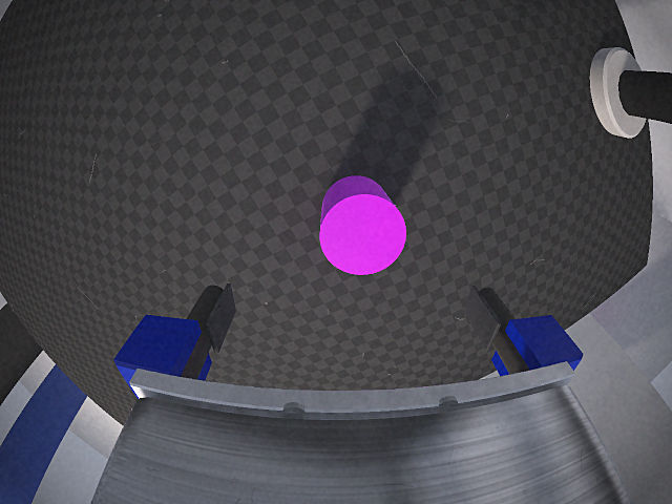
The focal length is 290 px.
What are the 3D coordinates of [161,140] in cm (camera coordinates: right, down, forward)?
(-13.2, -8.5, 17.7)

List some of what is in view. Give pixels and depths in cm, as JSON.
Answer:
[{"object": "cylinder", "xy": [360, 227], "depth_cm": 15.6}]

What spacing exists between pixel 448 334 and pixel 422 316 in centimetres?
4.2

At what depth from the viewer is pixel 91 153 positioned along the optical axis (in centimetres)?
17.5

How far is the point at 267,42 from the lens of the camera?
0.500 feet

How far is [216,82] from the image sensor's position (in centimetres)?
16.3

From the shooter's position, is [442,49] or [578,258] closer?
[442,49]

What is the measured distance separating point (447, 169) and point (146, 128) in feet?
0.76

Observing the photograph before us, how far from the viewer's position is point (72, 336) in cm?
27.1

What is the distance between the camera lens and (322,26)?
149mm

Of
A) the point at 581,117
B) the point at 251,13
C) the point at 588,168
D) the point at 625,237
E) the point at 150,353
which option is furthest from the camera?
the point at 625,237

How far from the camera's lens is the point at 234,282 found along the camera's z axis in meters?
0.23

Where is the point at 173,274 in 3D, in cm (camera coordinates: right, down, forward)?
(-14.5, 2.0, 22.8)

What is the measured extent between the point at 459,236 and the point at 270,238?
0.494 ft

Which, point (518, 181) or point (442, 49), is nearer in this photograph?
point (442, 49)

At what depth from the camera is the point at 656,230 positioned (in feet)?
3.18

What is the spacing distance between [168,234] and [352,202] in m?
0.16

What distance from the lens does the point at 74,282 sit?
0.23m
